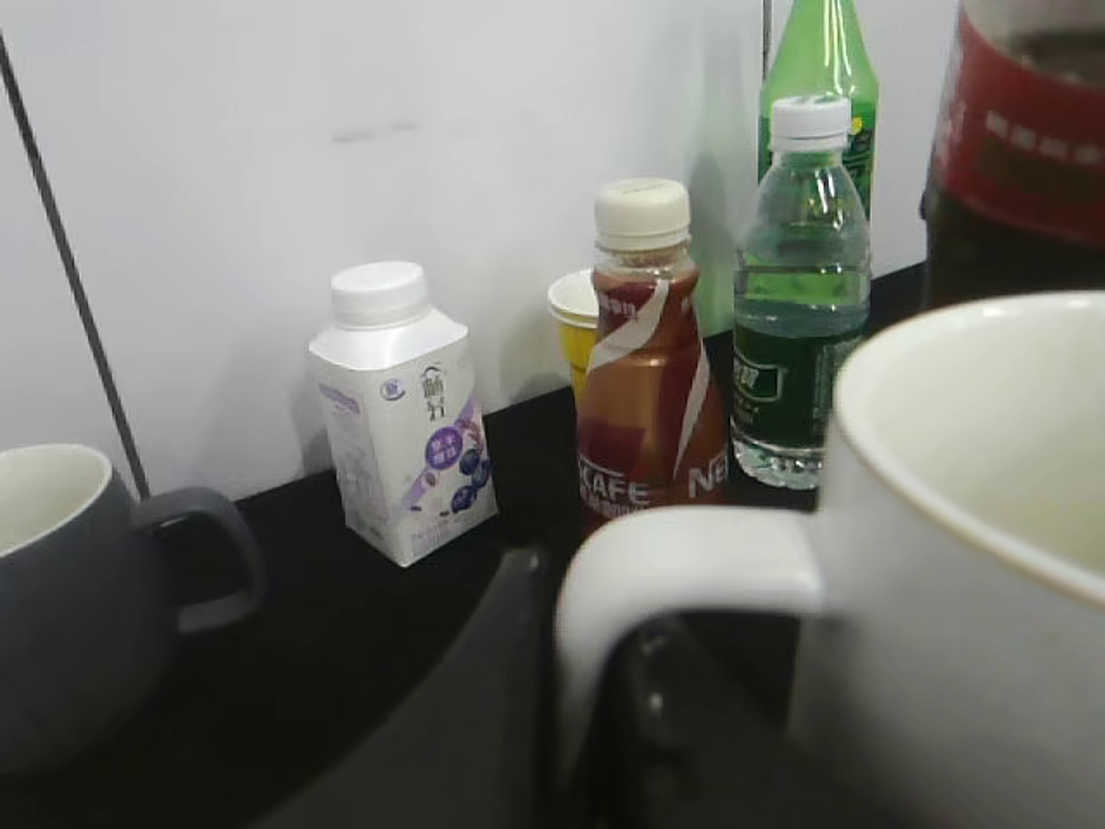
### Estimate the camera-relative 3D coordinates of the Nescafe bottle. Units: centimetres. Axes: x right, y up, z backward.
(3.2, 0.8, -28.7)

### Report the vector from the camera to the grey mug as three numbers in centimetres, with axes x right, y up, z backward.
(-14.5, -6.5, -27.3)

